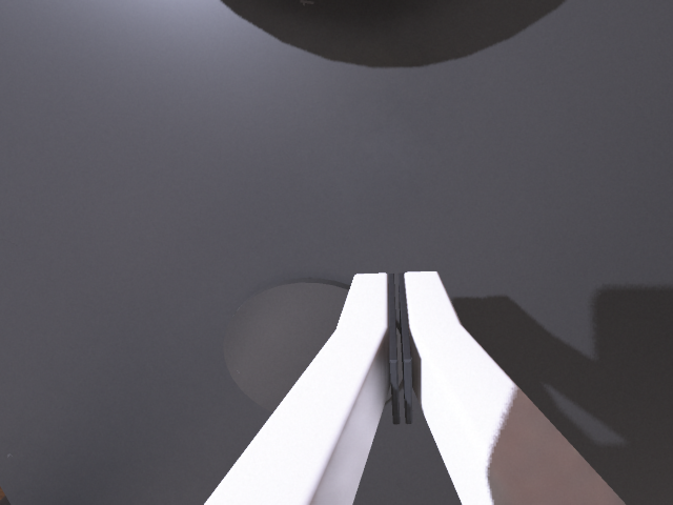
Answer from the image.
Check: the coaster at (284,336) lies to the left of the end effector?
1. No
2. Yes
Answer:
2
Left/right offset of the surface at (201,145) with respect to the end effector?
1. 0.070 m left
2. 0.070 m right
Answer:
1
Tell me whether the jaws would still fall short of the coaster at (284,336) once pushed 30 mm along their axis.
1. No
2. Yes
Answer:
2
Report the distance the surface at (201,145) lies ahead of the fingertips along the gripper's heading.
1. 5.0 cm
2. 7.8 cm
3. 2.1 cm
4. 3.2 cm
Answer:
1
